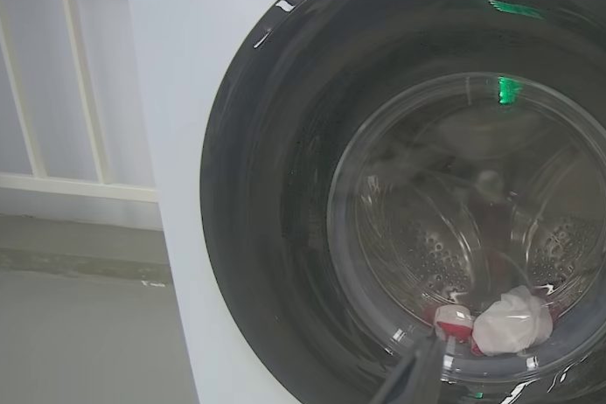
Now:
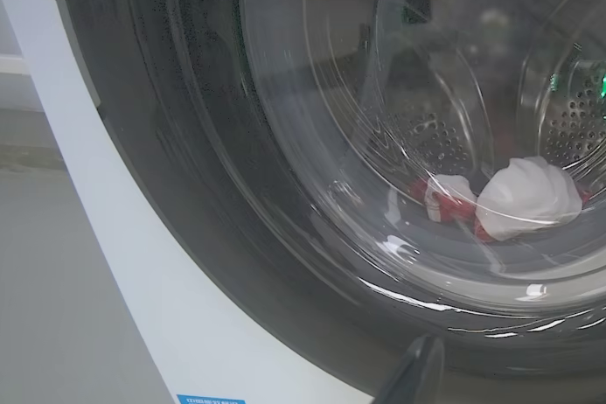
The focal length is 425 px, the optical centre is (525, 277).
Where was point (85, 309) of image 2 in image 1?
[129, 403]
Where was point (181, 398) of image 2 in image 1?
out of view
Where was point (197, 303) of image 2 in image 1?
[256, 402]
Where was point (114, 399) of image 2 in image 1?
out of view
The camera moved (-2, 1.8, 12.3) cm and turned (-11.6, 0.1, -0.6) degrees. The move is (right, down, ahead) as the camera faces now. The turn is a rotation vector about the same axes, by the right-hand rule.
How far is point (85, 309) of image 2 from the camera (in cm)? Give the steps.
Match in image 1: (129, 403)
Lens distortion: too large to triangulate
Depth by eye ≈ 64.3 cm
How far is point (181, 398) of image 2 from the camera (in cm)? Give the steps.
Match in image 1: out of view, so can't triangulate
Depth by eye ≈ 40.4 cm
